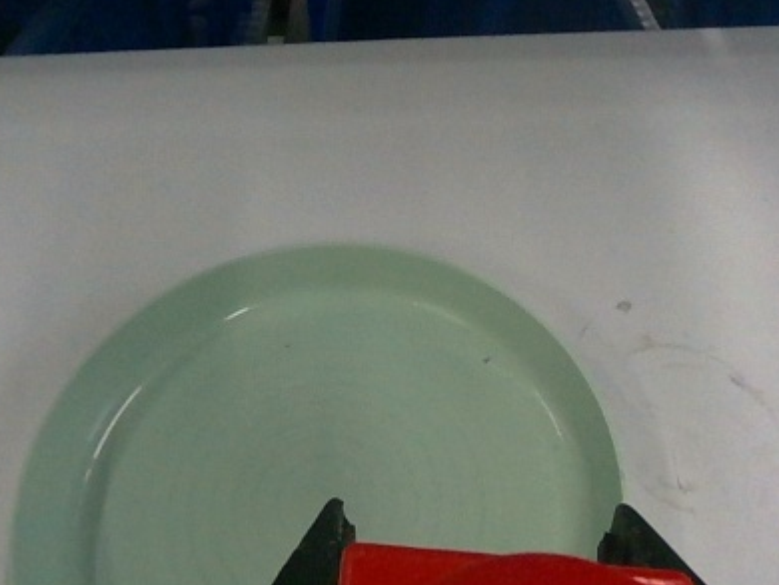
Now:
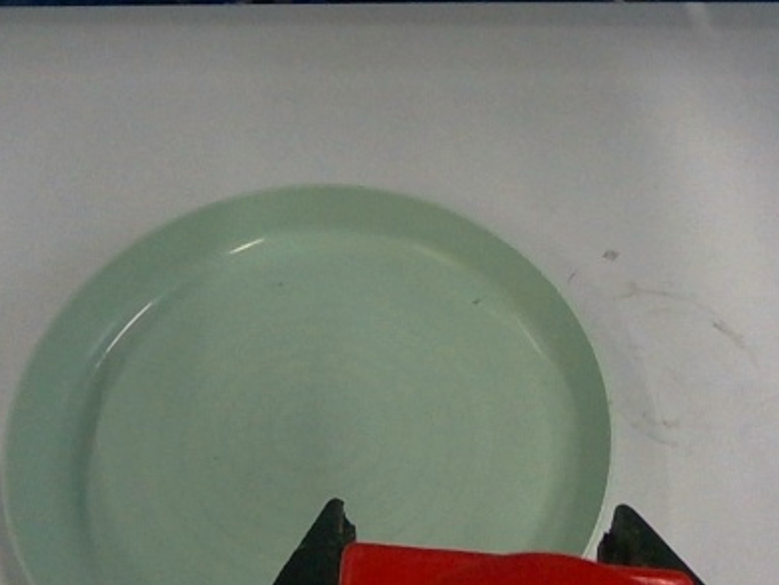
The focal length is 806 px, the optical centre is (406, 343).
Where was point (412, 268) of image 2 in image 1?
[421, 325]
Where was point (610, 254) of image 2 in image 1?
[623, 305]
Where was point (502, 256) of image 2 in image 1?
[512, 314]
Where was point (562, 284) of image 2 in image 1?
[574, 338]
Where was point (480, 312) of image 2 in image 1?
[490, 371]
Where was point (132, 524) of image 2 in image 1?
out of view
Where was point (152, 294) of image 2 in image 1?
[160, 359]
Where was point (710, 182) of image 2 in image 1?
[727, 224]
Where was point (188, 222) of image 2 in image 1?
[194, 285]
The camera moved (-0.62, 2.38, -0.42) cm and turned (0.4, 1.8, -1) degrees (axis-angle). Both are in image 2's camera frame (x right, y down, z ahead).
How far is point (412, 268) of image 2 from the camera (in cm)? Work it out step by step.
Same point in image 1: (421, 325)
Lens distortion: small
Corrected for the turn = (421, 325) rotated by (-0.4, -1.8, 1) degrees = (396, 331)
Disparity in y = 331 - 268 = 63 px
Pixels from centre = 331 - 343 = -12 px
Depth = (focal length * move down - pixels from centre * move ahead) / disparity = (806 * 2.38 - (-12) * (-0.42)) / 63 = (1918.28 - 5.04) / 63 = 1913.24 / 63 = 30.4 cm
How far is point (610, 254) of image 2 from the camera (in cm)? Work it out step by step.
Same point in image 1: (623, 305)
Lens distortion: small
Corrected for the turn = (623, 305) rotated by (-0.4, -1.8, 1) degrees = (597, 314)
Disparity in y = 314 - 254 = 60 px
Pixels from centre = 314 - 343 = -29 px
Depth = (focal length * move down - pixels from centre * move ahead) / disparity = (806 * 2.38 - (-29) * (-0.42)) / 60 = (1918.28 - 12.18) / 60 = 1906.1 / 60 = 31.8 cm
